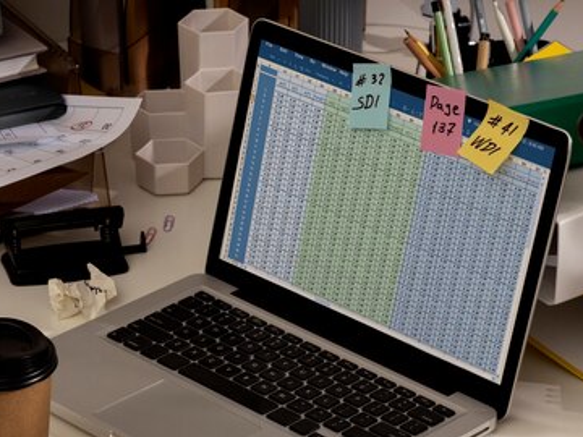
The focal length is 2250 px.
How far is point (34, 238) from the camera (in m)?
1.844
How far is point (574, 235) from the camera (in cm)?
152.9
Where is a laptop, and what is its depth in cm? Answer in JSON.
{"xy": [324, 303], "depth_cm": 163.3}
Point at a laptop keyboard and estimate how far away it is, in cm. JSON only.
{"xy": [282, 376], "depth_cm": 157.6}
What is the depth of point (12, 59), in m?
1.864
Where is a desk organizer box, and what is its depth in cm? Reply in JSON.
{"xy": [193, 107], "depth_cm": 188.9}
